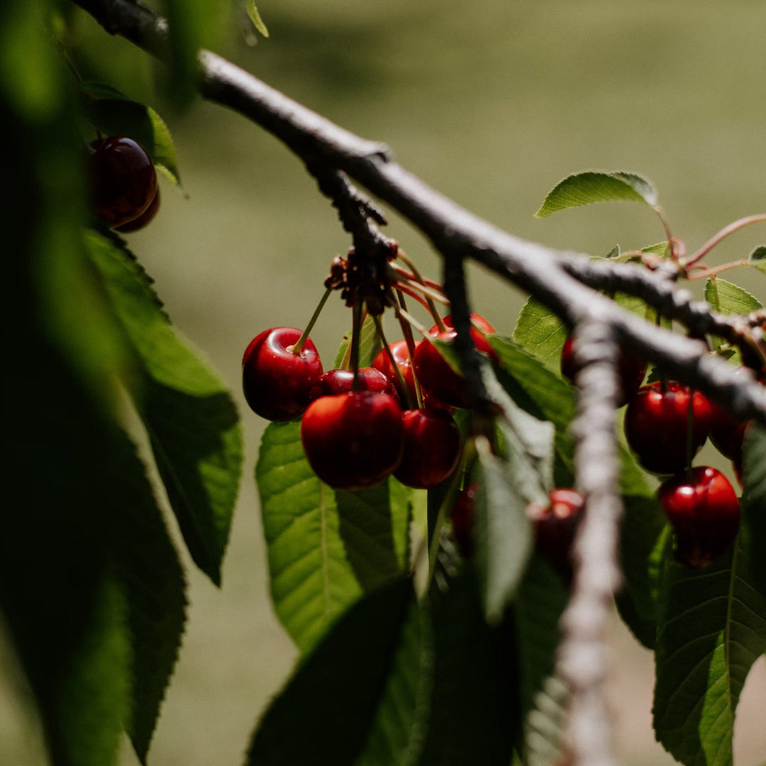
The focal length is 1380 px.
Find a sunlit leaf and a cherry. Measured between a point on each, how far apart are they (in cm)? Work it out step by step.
Sunlit leaf: pixel (597, 191), depth ≈ 37.3 cm
Cherry: pixel (353, 438), depth ≈ 30.8 cm
Gap in the image plane ≈ 9.1 cm
Depth gap = 37.3 - 30.8 = 6.5 cm
Straight-line distance = sqrt(gap in the image plane^2 + depth gap^2) = sqrt(9.1^2 + 6.5^2) = 11.2 cm
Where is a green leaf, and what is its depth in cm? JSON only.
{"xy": [179, 410], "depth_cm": 27.9}
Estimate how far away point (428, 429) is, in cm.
31.5
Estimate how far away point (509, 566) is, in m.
0.232
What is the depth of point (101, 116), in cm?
33.4
